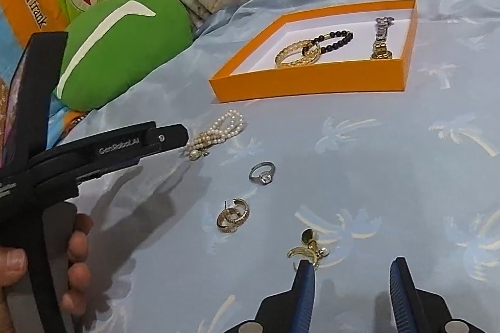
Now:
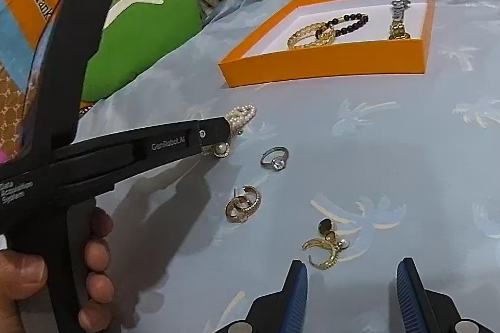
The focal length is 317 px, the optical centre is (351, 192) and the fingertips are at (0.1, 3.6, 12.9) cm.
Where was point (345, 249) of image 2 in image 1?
[326, 256]
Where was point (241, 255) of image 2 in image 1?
[232, 262]
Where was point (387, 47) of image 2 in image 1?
[369, 66]
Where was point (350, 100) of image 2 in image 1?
[333, 118]
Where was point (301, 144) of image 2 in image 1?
[287, 160]
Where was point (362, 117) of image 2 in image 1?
[344, 134]
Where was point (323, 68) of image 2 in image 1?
[308, 86]
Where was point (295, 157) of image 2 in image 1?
[281, 172]
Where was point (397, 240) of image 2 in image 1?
[372, 249]
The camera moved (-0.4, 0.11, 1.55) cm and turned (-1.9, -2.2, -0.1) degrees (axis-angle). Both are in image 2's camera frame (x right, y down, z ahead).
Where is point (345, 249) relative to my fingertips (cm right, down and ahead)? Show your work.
In image 1: (326, 256)
Lens distortion: small
Without the rotation = (326, 256) rotated by (1.9, 2.2, 0.1) degrees = (338, 245)
Disparity in x = 338 - 345 = -7 px, too small to triangulate
Depth ≈ 15.1 cm
Right of the camera = (x - centre x) * depth / focal length = (345 - 351) * 15.1 / 317 = -0.3 cm
Down from the camera = (y - centre y) * depth / focal length = (249 - 192) * 15.1 / 317 = 2.7 cm
From the fingertips = (right, down, depth) - fingertips = (-0.3, 2.7, 15.1) - (0.1, 3.6, 12.9) = (-0.4, -0.9, 2.2) cm
Would closing now pinch that exact spot? no
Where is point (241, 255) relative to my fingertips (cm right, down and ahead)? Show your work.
In image 1: (232, 262)
Lens distortion: small
Without the rotation = (232, 262) rotated by (1.9, 2.2, 0.1) degrees = (246, 250)
Disparity in x = 246 - 241 = 5 px, too small to triangulate
Depth ≈ 16.1 cm
Right of the camera ≈ -5.9 cm
Down from the camera ≈ 3.4 cm
From the fingertips = (right, down, depth) - fingertips = (-5.9, 3.4, 16.1) - (0.1, 3.6, 12.9) = (-6.0, -0.2, 3.2) cm
Would closing now pinch that exact spot? no
